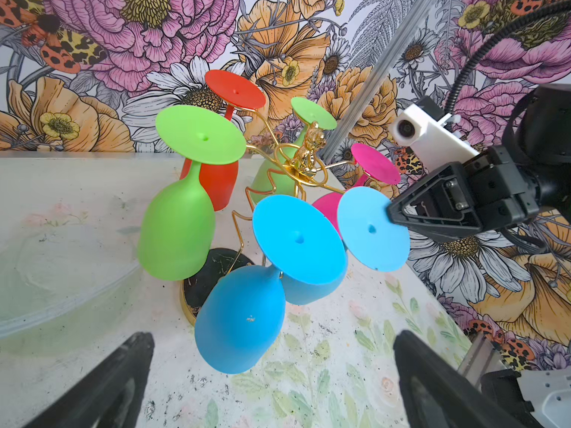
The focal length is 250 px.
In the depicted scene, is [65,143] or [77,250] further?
[65,143]

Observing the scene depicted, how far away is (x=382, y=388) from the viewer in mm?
496

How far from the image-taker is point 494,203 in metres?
0.225

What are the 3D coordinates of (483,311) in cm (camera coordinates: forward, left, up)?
(74.6, -55.4, -25.5)

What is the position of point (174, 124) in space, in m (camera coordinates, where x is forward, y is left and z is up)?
(0.200, 0.092, 0.069)

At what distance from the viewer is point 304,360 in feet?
1.499

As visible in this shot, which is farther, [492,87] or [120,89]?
[492,87]

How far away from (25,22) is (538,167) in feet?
2.269

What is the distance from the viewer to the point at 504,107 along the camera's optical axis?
2.138ft

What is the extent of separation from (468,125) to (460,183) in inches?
24.04

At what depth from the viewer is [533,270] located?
25.94 inches

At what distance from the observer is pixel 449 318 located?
2.392 ft

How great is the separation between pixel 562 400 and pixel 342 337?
12.33 inches

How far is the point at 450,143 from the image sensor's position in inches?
10.48

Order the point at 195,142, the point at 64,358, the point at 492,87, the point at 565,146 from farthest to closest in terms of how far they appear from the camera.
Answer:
the point at 492,87 > the point at 64,358 > the point at 565,146 > the point at 195,142

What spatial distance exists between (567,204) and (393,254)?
20.7 centimetres

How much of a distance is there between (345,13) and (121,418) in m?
0.804

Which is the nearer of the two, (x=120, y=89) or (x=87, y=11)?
(x=87, y=11)

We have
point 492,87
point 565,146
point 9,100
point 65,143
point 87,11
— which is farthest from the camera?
point 492,87

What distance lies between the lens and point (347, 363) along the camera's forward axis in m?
0.493

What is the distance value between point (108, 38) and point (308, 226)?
1.626 feet

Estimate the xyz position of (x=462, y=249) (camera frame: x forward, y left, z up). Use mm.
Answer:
(762, -512, -94)

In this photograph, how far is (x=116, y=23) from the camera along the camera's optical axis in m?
0.410
